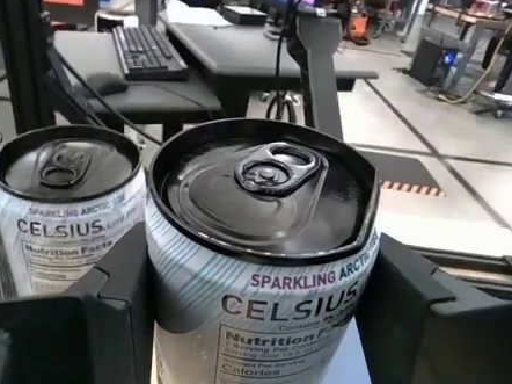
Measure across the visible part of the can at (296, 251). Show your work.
Real size ≈ 5.1 cm
Endpoints: (148, 251), (377, 251)
Size in the image = 377 - 148 = 229 px
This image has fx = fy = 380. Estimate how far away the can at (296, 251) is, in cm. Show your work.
Depth = focal length × real size / size in the image = 380 × 5.1 / 229 = 8.5 cm
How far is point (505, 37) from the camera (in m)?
4.03
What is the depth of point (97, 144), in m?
0.16
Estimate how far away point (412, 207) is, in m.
2.37
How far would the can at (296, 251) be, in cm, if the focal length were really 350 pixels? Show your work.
Depth = focal length × real size / size in the image = 350 × 5.1 / 229 = 7.8 cm
